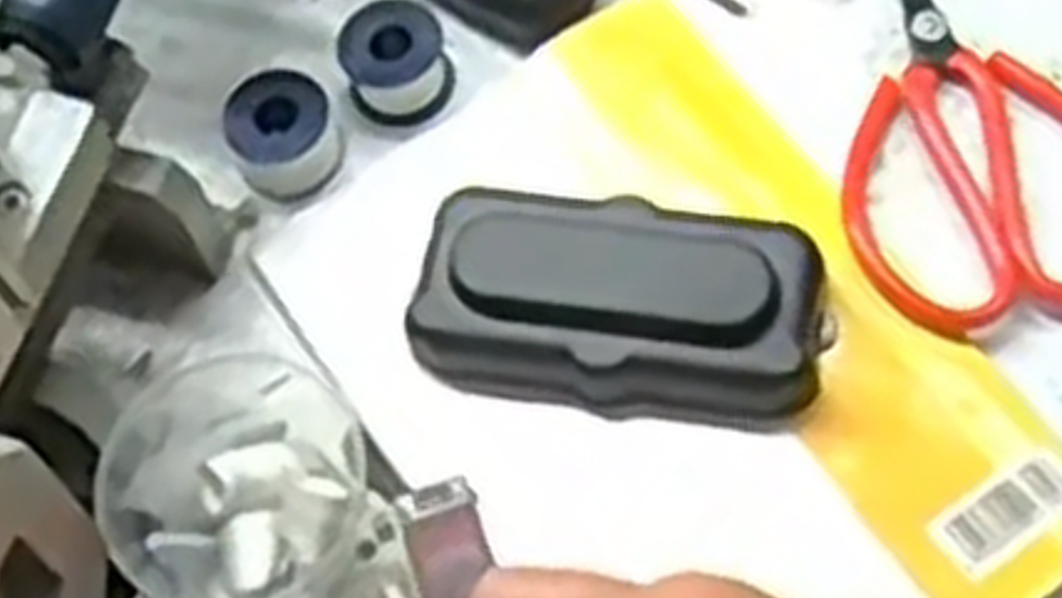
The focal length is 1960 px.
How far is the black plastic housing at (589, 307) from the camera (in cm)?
51.2
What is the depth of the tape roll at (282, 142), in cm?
55.2
